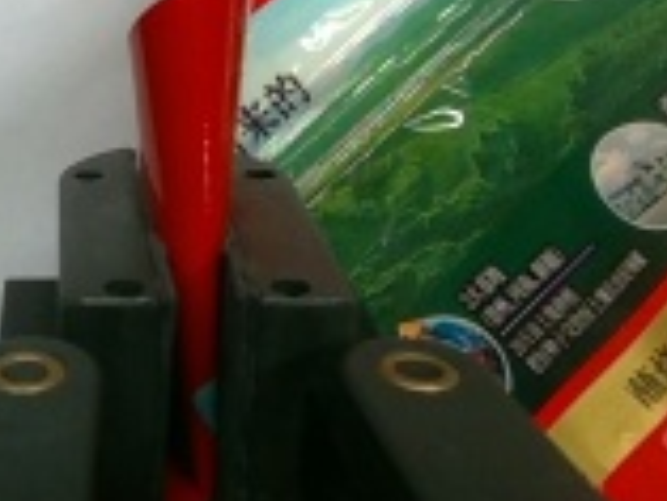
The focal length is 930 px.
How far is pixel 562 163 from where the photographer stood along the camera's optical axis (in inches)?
4.76

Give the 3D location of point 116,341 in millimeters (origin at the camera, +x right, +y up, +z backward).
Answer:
(-19, -8, -79)

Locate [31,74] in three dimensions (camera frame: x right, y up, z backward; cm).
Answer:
(-3.7, 2.2, -11.1)

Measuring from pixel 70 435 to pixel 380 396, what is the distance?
0.97 inches

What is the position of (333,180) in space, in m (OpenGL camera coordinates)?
(-0.001, 0.008, -0.114)

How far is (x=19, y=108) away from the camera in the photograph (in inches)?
4.28

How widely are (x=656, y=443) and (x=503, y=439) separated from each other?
4.6cm

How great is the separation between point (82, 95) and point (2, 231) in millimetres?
20

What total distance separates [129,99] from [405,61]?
0.035 m

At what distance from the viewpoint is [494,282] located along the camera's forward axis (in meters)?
0.114

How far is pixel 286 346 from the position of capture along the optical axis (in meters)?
0.082

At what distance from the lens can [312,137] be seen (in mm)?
116

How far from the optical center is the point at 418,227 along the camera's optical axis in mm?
114

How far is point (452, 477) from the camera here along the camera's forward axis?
0.067 meters

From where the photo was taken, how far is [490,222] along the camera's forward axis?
0.382 feet

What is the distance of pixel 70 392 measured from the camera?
0.231 ft
